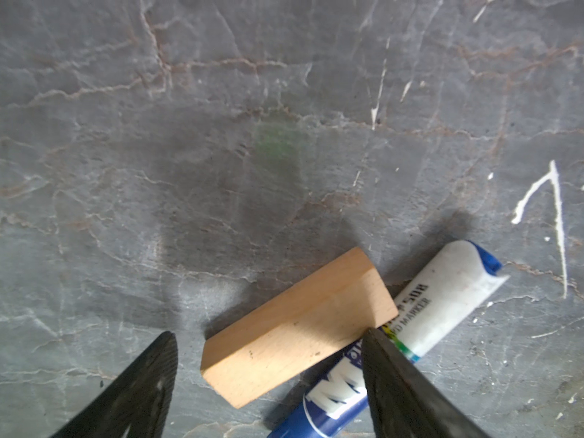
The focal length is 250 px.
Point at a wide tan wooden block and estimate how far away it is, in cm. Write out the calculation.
Pixel: (322, 314)
Opposite edges: (207, 381), (380, 278)
Size in pixels = √((380 − 207)² + (381 − 278)²) = 201 px
True size ≈ 7.5 cm
Depth = focal length × true size / size in pixels = 250 × 7.5 / 201 = 9.3 cm
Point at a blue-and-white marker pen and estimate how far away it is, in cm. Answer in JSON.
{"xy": [458, 280], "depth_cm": 8.8}
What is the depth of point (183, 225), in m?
0.089
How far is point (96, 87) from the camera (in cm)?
7.3
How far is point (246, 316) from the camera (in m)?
0.103
